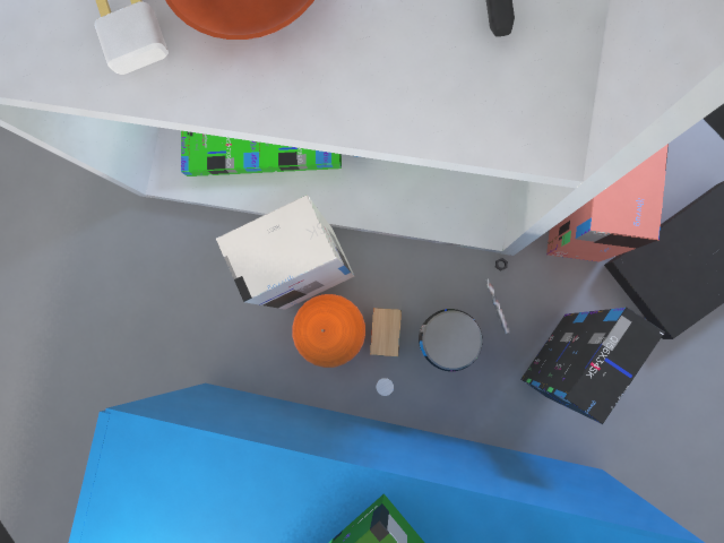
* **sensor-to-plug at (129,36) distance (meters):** 0.361
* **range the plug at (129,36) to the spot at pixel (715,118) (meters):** 1.659
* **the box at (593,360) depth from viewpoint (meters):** 0.460
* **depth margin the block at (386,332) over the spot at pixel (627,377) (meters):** 0.180
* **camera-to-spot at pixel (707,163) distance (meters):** 0.653
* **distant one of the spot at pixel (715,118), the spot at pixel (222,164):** spot at pixel (715,118)
